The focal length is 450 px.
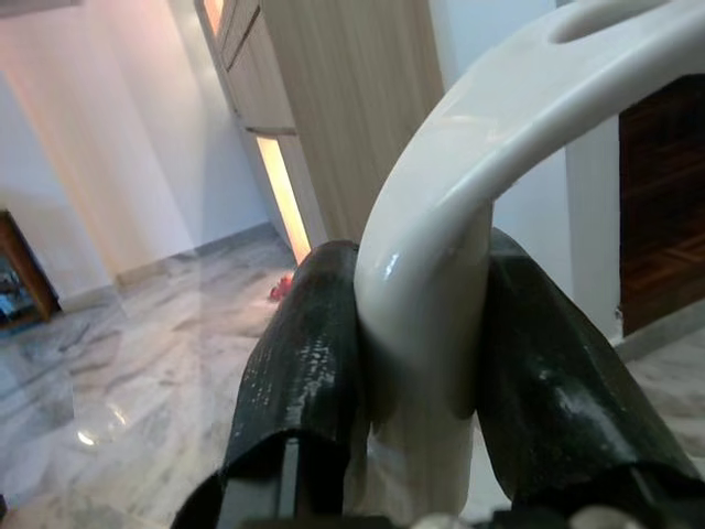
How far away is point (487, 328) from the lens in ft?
0.221

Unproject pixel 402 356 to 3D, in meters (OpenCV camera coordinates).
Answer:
(0.007, 0.015, 0.066)

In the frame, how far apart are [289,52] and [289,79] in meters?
0.063

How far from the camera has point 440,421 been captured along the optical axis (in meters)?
0.076

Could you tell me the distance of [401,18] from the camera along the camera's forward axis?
3.777ft

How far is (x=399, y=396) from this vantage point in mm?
71

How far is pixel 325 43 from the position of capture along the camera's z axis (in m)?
1.113

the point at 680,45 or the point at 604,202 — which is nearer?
the point at 680,45

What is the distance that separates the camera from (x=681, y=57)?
0.209 ft

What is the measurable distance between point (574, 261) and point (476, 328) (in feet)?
3.523

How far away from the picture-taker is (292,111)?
1.146 m

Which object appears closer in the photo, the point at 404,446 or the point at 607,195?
the point at 404,446

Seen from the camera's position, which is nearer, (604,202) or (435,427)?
(435,427)

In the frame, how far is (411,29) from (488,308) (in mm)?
1256

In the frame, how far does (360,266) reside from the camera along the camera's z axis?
0.069 metres

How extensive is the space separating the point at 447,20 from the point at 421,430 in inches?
48.84

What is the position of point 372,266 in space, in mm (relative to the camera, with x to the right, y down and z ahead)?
(3, 1, 65)

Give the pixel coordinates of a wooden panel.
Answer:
(331,110)
